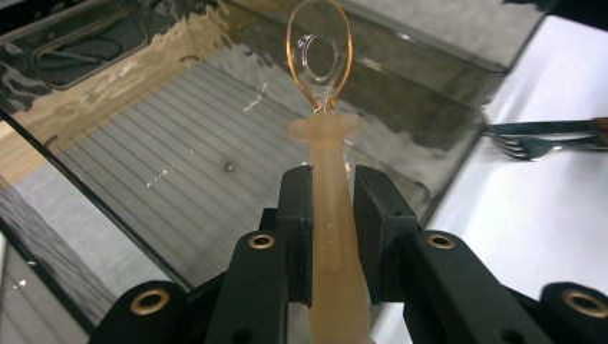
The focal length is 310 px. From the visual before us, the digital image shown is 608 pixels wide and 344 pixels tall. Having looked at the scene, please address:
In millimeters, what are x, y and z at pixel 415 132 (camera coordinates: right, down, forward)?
(70, -25, 197)

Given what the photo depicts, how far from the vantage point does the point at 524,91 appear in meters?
0.289

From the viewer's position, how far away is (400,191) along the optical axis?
0.220 m

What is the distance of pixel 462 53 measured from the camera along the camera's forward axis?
1.057 ft

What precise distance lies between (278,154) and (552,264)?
19.6 cm

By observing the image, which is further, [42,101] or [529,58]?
[529,58]

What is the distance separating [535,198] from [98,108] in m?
0.340

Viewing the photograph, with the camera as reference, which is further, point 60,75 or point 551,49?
point 551,49

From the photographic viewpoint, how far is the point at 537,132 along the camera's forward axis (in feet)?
0.830

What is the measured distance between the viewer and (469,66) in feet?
0.601

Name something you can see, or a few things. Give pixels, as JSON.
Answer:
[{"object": "translucent spoon", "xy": [326, 136]}, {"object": "amber spoon", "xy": [330, 215]}]

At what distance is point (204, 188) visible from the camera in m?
0.218

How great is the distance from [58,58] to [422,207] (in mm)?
272

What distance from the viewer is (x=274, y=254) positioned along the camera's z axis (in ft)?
0.219

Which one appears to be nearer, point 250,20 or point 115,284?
point 115,284

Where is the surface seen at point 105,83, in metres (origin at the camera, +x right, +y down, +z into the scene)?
(-0.159, -0.071, 0.247)

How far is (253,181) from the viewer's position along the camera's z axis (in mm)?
223

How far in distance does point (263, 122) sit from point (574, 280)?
0.776ft
